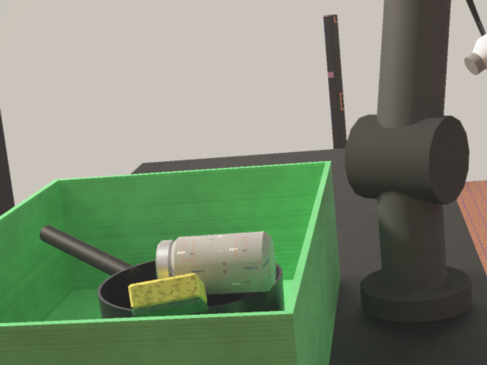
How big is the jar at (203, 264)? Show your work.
Physical size ≈ 12.0 cm
Edges: (156, 267), (275, 260)
Size in pixels = √((275 - 156)² + (267 - 260)²) = 119 px
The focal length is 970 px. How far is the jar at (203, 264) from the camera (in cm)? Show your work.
Distance from the camera = focal length × physical size / size in pixels = 970 × 12.0 / 119 = 97.8 cm
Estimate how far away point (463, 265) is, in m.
1.39
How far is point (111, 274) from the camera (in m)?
1.13
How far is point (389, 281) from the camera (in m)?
1.21
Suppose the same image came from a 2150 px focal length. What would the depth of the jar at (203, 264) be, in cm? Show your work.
Distance from the camera = focal length × physical size / size in pixels = 2150 × 12.0 / 119 = 216.8 cm
